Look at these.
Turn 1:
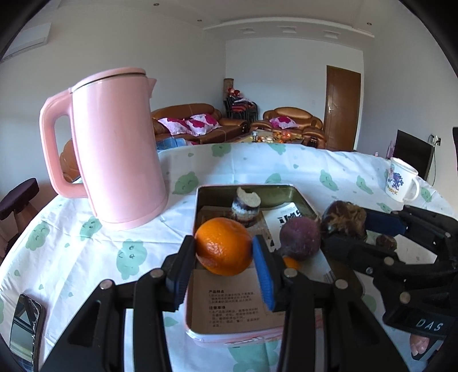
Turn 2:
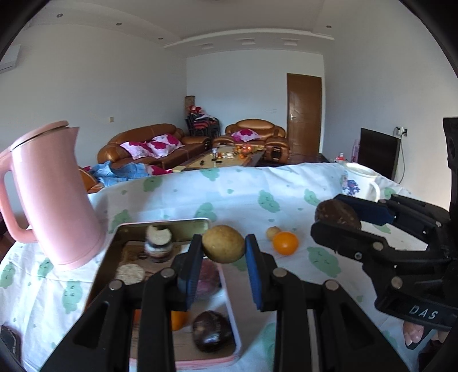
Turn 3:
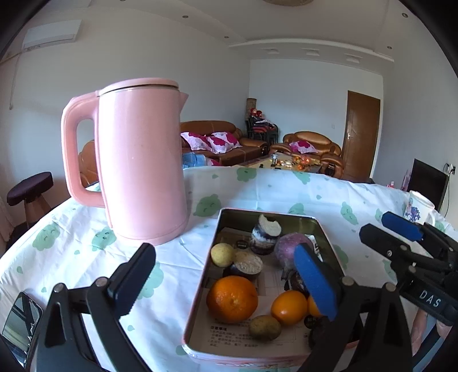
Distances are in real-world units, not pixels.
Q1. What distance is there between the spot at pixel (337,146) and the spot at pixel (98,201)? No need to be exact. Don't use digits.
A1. Four hundred nine centimetres

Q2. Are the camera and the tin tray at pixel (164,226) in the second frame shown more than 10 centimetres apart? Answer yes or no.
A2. Yes

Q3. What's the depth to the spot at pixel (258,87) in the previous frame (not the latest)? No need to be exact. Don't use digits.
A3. Three hundred sixty centimetres

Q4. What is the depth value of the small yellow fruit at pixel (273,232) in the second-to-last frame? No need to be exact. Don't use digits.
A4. Twenty-seven centimetres

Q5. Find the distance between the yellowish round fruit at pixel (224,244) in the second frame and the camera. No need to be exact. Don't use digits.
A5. Ten centimetres

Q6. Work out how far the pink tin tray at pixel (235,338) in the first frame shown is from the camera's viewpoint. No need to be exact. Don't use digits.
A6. Nine centimetres

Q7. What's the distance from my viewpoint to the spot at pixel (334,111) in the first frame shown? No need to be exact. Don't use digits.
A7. Three hundred nineteen centimetres

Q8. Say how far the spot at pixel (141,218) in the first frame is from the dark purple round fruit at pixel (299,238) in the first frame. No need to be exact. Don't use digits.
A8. Twenty-two centimetres

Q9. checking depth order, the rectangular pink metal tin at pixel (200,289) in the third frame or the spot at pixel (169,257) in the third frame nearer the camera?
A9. The rectangular pink metal tin at pixel (200,289) in the third frame

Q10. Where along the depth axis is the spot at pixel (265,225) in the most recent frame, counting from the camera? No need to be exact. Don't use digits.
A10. Twenty-three centimetres

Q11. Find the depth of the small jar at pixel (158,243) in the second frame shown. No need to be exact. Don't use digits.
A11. Twenty-two centimetres

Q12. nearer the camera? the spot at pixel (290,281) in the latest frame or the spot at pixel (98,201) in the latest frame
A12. The spot at pixel (290,281) in the latest frame

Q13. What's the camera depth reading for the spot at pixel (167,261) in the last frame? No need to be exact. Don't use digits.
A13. Twenty-one centimetres

